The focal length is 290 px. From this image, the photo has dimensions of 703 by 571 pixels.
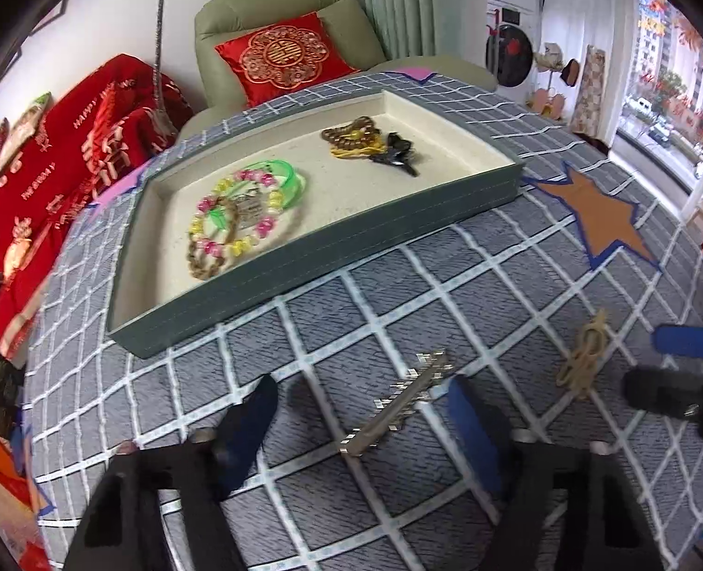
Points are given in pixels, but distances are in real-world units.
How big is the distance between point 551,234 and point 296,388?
191 millimetres

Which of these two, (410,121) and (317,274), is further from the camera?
(410,121)

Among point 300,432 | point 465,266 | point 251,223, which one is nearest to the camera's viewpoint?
point 300,432

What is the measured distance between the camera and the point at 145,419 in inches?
4.85

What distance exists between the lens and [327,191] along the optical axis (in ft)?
0.688

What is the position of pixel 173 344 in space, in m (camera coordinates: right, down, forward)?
(-0.110, 0.034, 0.149)

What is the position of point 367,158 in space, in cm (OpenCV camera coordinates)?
(1.4, -11.1, 23.3)

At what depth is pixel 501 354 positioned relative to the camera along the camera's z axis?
0.403 feet

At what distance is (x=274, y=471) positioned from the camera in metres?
0.105

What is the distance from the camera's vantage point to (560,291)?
0.448 feet

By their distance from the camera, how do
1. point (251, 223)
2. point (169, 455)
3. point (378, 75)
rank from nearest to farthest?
point (169, 455), point (251, 223), point (378, 75)

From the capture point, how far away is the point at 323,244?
0.146m

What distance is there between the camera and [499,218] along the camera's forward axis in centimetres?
17.4

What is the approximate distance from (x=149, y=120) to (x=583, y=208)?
106.9cm

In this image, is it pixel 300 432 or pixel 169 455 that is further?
pixel 300 432

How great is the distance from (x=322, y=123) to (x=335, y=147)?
6.8cm

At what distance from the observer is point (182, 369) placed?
14.0 centimetres

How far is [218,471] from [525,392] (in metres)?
0.129

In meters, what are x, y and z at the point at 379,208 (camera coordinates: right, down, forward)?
(0.014, -0.039, 0.142)

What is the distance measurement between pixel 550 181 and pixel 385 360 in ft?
0.720

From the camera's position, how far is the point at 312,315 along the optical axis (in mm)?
150

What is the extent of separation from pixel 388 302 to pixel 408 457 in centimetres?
7.7

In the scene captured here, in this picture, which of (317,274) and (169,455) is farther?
(317,274)
